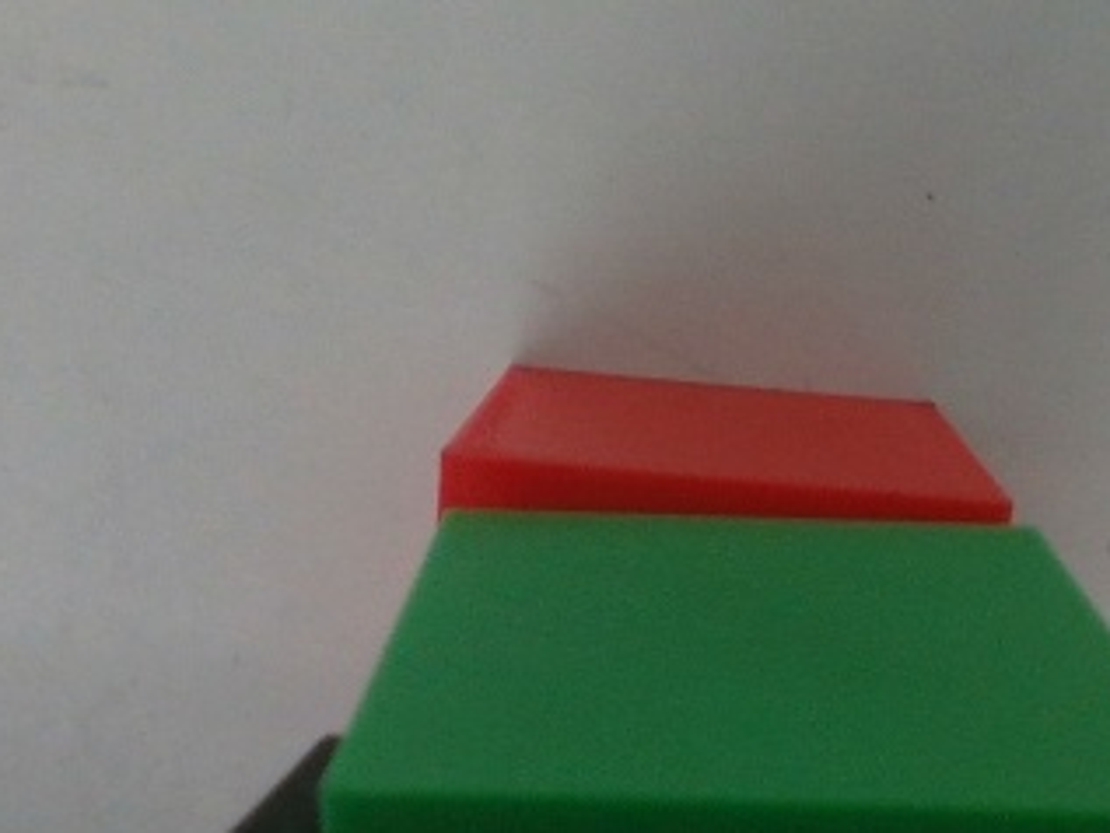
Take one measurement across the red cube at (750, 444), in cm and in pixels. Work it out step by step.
True size ≈ 5.4 cm
Opposite edges: (453, 438), (972, 449)
Size in the image = √((972 - 453)² + (449 - 438)²) = 519 px
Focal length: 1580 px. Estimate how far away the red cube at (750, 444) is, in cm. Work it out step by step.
Depth = focal length · true size / size in the image = 1580 · 5.4 / 519 = 16.4 cm
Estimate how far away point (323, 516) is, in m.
0.187
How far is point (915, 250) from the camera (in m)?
0.179
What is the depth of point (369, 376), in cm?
18.4
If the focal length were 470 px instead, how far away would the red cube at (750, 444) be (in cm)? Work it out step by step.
Depth = focal length · true size / size in the image = 470 · 5.4 / 519 = 4.9 cm
